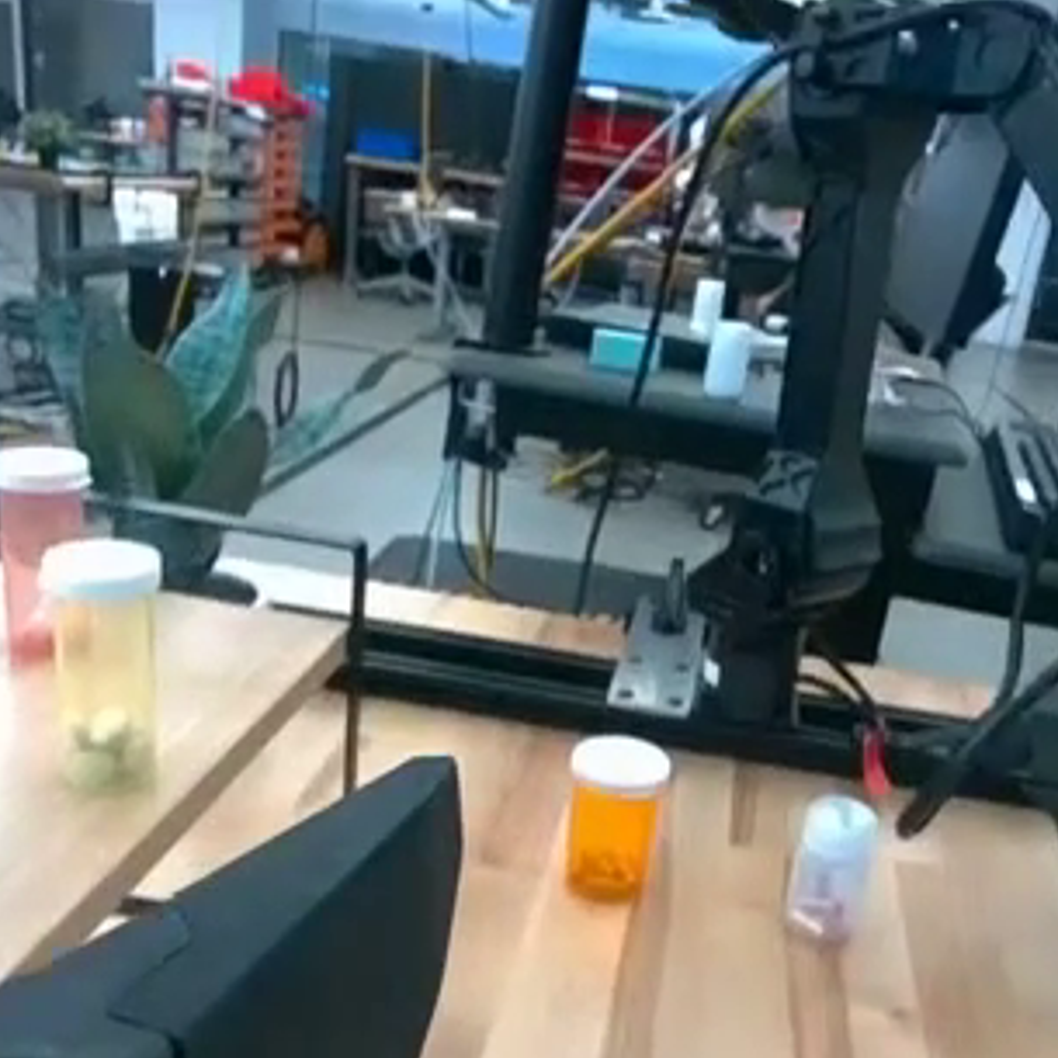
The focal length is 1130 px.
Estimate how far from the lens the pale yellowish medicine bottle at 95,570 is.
27.2 centimeters
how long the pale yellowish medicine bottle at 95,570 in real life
6.5 centimeters
